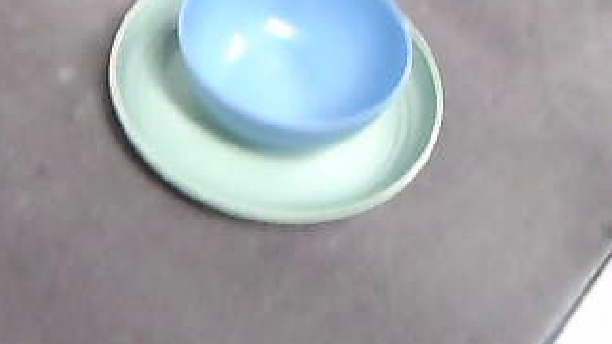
which way does the bowl at x=297, y=48 move in the image to get to the green plate at x=346, y=177, up or down?
A) down
B) up
-> A)
Would the gripper's fingertips pass the green plate at x=346, y=177 on a forward move of 70cm?
A) Yes
B) No
-> A)
Are the fingertips left or right of the green plate at x=346, y=177 from this viewpoint?
A) left
B) right
-> A)
